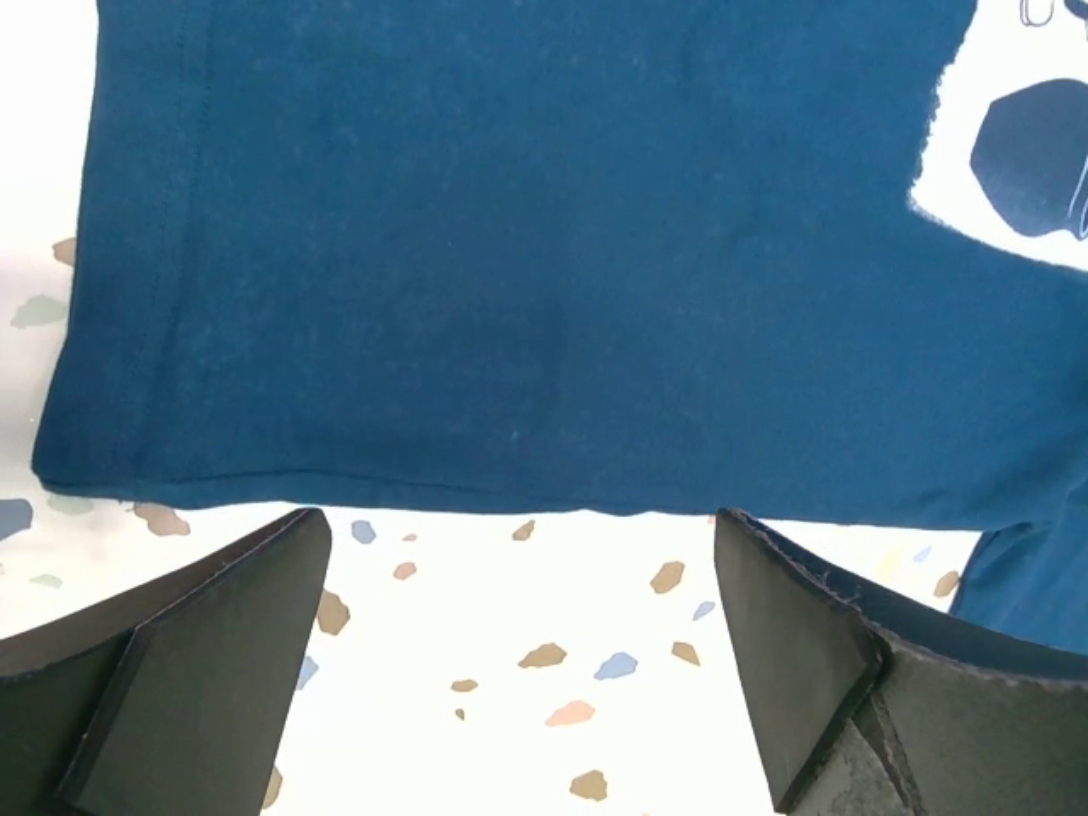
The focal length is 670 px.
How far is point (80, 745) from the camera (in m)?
0.069
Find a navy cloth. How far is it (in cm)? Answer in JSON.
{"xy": [481, 255], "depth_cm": 21.0}
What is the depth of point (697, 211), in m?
0.226
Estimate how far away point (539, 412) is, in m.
0.228
